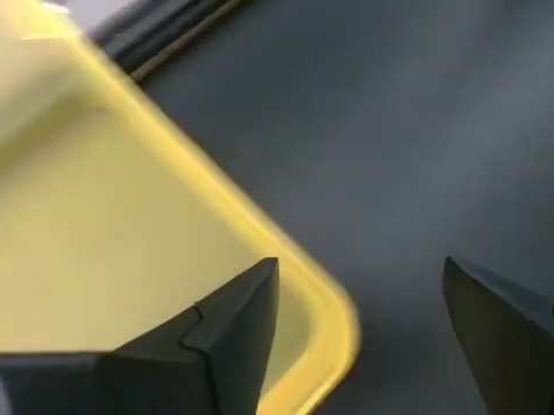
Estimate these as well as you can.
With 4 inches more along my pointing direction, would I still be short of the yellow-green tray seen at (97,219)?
Nope.

